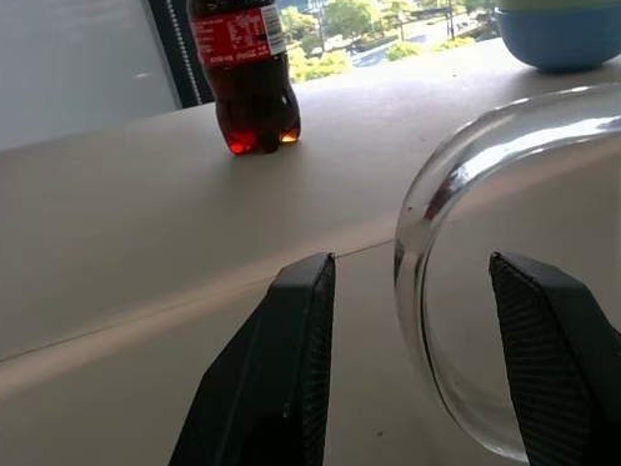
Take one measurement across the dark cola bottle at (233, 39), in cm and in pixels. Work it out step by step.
Real span ≈ 5.7 cm
Edges: (196, 48), (282, 28)
Span in pixels = √((282 − 196)² + (48 − 28)²) = 88 px
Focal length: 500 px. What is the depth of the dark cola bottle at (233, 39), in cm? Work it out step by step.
Depth = focal length × real span ÷ span in pixels = 500 × 5.7 ÷ 88 = 32.4 cm
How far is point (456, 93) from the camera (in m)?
0.414
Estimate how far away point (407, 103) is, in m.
0.406
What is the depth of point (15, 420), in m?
0.144
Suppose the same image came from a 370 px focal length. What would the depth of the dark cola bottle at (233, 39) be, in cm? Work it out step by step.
Depth = focal length × real span ÷ span in pixels = 370 × 5.7 ÷ 88 = 24.0 cm
